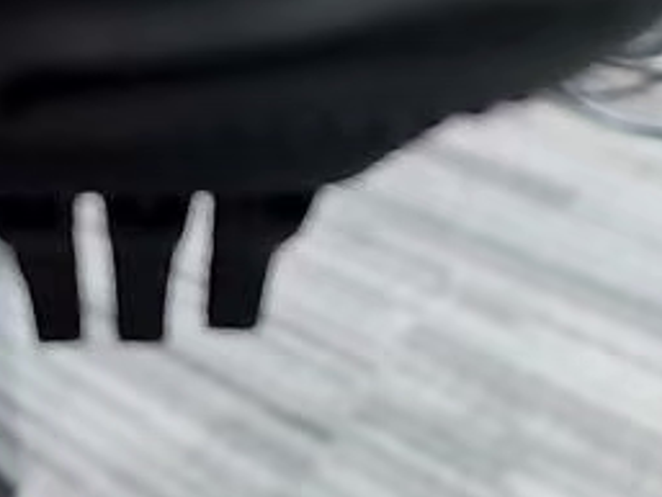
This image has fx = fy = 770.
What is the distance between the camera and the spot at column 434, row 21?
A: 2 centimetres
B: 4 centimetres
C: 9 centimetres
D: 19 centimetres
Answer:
C: 9 centimetres
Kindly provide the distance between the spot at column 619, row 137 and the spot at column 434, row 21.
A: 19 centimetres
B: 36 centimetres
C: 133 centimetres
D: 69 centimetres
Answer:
D: 69 centimetres
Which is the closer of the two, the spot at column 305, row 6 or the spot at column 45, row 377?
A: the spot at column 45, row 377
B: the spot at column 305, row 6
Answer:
B: the spot at column 305, row 6
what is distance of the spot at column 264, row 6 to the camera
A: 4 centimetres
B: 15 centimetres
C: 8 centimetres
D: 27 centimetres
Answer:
C: 8 centimetres
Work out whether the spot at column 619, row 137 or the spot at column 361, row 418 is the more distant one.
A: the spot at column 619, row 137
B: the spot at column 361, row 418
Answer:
A: the spot at column 619, row 137
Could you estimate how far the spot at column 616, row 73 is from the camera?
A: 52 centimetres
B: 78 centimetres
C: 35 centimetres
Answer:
B: 78 centimetres
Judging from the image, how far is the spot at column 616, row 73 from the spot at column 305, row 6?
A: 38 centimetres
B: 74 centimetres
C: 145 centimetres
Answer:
B: 74 centimetres
